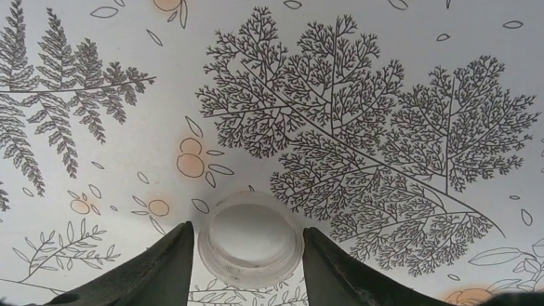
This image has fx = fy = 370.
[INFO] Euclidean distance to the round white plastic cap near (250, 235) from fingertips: 0.002 metres
